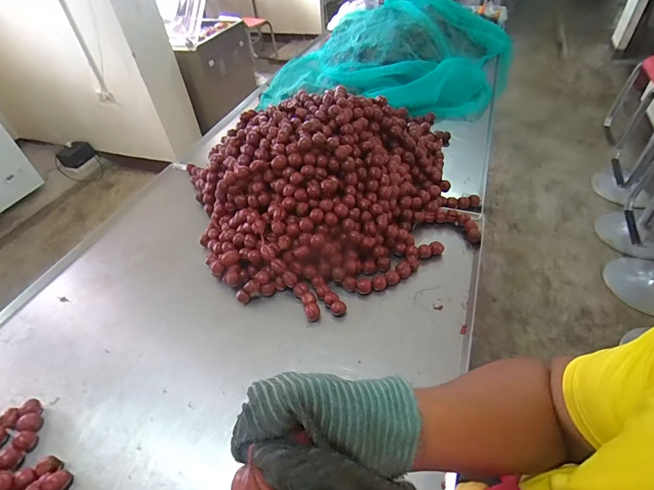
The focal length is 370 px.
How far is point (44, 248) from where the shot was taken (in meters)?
2.168

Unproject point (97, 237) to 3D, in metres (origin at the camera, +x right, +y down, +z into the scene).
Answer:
(-0.650, -0.022, 1.034)

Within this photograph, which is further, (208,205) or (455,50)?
(455,50)

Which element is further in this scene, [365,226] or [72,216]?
[72,216]

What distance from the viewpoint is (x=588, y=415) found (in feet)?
1.104

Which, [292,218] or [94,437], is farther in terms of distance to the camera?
[292,218]

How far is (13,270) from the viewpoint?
1893 mm

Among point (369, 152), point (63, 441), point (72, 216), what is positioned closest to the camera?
point (63, 441)

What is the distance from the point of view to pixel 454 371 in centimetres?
75.8

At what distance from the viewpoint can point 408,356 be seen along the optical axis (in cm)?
78.0

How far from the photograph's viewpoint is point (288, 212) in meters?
0.885

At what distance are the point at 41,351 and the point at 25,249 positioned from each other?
169.9 centimetres

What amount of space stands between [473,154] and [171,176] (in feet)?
3.681

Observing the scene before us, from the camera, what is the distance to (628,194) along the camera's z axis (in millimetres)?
1932

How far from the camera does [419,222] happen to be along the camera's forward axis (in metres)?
1.011

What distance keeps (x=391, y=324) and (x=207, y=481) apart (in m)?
0.462

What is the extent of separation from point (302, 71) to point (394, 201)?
1.144 metres

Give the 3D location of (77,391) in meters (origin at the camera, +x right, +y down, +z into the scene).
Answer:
(-0.513, 0.302, 0.751)

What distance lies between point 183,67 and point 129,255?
5.947ft

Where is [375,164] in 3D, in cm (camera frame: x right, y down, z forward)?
(12.2, -20.6, 92.9)

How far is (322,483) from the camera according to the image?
271 millimetres

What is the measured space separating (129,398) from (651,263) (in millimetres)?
2352

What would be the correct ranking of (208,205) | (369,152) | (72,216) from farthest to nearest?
(72,216)
(208,205)
(369,152)
